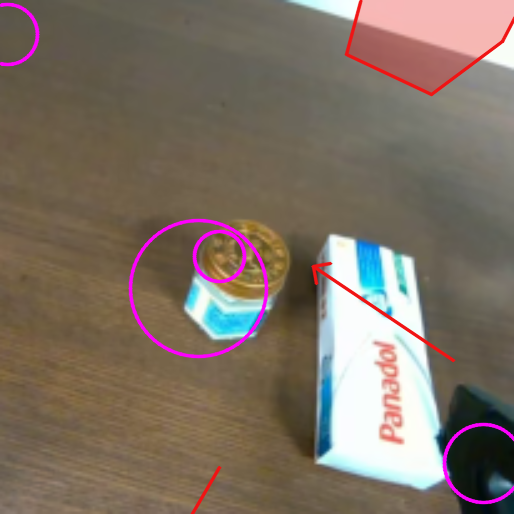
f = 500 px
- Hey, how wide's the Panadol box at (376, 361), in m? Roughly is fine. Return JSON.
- {"result_m": 0.05}
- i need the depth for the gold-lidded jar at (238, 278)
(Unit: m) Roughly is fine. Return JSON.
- {"result_m": 0.22}
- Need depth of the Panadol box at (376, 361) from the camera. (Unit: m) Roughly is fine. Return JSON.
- {"result_m": 0.23}
